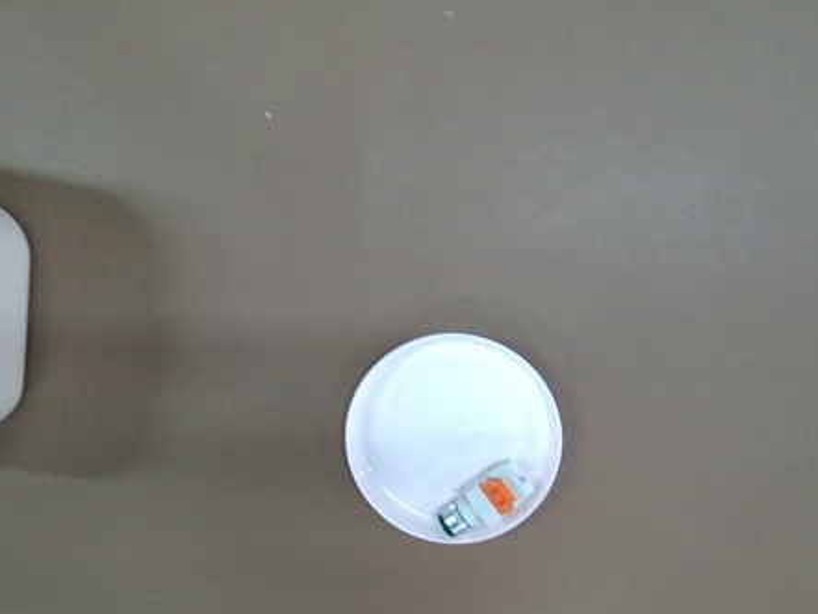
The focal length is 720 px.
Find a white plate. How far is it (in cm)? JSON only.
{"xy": [434, 412], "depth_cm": 61.8}
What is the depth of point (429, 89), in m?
0.581
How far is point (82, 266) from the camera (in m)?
0.612
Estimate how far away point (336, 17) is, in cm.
57.3
